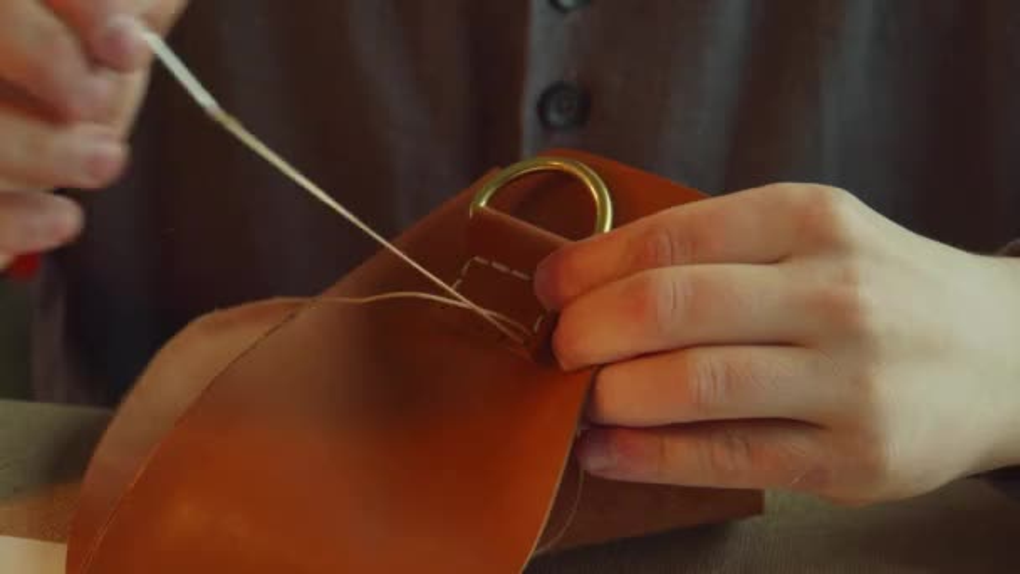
Give the depth of the d-ring buckle at [552, 166] relative to the camera. Use inches.
16.9 in
Does the spot at pixel [61, 146] lie farther from the camera than the spot at pixel [806, 73]?
no
What depth does the camera see the spot at pixel [608, 314] at in inches?
15.1 in
